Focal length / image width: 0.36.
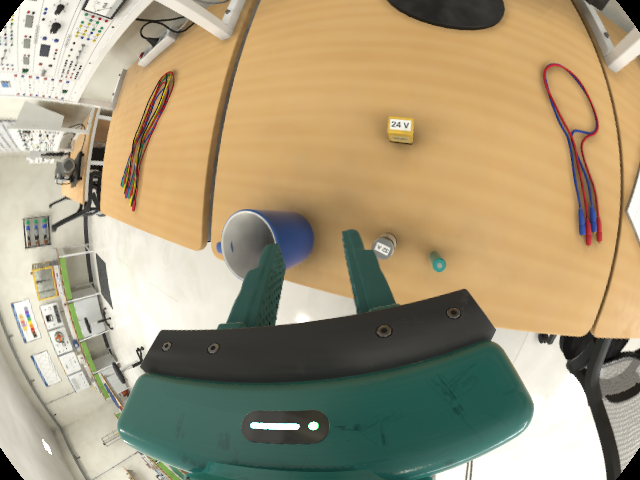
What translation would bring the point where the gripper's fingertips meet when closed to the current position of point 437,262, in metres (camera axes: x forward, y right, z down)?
(0.053, 0.121, 0.016)

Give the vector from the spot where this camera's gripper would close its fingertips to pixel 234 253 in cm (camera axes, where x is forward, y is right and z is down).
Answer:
(10.9, -9.7, 1.0)

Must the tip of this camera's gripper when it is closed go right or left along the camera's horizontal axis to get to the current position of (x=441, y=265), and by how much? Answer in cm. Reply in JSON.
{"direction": "right", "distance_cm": 12.4}

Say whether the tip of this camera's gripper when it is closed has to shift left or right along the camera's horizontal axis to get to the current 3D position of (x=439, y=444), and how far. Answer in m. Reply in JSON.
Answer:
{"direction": "right", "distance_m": 0.027}

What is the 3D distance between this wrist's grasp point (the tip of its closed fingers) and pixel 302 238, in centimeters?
11.7

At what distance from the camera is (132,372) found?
2.986 m

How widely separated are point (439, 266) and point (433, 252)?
1.60 inches

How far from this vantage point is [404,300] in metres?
0.270

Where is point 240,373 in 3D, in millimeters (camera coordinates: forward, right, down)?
(51, -21, 35)

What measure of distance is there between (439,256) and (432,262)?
0.036 ft

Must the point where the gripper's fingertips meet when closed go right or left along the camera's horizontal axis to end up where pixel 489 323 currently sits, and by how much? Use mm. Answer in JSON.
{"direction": "right", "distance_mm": 50}

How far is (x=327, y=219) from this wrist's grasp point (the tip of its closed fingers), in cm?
14.8

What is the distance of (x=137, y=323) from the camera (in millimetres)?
2245

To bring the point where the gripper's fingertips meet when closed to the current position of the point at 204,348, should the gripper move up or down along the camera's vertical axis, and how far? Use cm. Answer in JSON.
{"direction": "down", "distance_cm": 2.7}

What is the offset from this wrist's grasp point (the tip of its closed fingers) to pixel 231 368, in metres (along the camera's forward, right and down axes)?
(-0.100, -0.019, 0.028)

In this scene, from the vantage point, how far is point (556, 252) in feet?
0.598

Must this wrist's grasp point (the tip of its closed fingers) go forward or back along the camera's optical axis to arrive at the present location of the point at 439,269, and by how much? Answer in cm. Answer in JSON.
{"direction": "forward", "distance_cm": 5.3}

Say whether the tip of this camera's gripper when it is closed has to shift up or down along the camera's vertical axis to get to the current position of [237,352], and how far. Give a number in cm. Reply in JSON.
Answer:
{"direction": "down", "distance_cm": 2.6}

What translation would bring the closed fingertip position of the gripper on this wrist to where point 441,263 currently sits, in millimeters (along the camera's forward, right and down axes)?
(52, 125, 17)
